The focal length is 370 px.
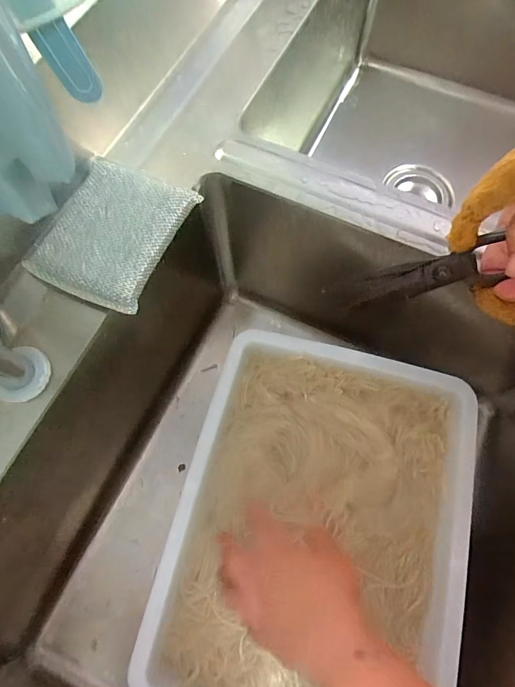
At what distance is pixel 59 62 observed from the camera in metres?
0.134

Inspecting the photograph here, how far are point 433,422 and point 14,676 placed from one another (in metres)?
0.494

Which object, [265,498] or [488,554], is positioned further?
[488,554]

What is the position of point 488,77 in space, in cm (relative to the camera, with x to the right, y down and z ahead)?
(58.3, -66.9, 93.3)

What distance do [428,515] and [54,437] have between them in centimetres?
41.7

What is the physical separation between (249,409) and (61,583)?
0.980 ft

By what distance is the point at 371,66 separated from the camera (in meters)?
0.727

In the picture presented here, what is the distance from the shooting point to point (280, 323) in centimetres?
54.0

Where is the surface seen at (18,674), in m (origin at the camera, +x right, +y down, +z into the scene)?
(-0.236, 0.325, 0.375)

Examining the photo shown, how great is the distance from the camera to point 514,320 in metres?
0.262

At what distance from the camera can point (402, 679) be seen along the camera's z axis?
206mm

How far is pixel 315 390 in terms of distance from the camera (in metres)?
0.433

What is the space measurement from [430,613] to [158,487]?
0.327m

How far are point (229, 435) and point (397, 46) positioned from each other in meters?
0.873

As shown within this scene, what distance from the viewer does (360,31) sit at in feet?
2.174

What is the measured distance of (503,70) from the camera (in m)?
0.923

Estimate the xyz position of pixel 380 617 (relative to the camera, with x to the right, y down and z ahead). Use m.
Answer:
(0.118, 0.263, 0.362)

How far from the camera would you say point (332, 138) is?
2.199 feet

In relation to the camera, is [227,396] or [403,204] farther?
[227,396]

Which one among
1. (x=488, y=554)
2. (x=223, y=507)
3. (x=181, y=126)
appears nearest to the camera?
(x=181, y=126)

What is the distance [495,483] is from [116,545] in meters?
0.485

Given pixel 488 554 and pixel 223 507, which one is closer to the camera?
pixel 223 507

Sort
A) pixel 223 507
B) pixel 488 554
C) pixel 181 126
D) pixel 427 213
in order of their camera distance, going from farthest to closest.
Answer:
pixel 488 554 → pixel 223 507 → pixel 181 126 → pixel 427 213
